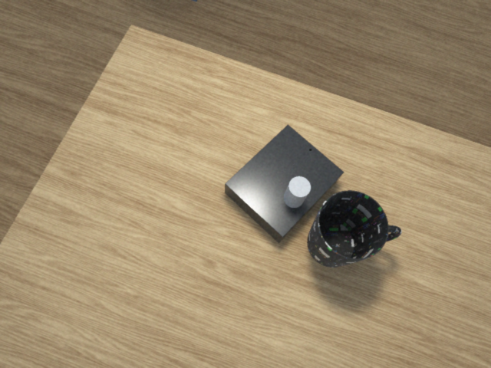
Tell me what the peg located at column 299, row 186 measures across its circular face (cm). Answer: 3.0
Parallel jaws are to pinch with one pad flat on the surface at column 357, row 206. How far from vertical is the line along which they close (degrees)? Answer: 86
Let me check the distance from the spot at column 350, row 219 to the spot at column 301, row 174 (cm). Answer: 10.1
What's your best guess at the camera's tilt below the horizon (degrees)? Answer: 69
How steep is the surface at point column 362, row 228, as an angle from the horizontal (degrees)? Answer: 85
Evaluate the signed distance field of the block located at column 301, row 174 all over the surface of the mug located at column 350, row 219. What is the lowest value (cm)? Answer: 1.7
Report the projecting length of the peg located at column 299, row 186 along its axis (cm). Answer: 5.0
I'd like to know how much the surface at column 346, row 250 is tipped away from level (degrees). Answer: 0
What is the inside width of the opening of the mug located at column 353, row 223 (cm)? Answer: 9.0
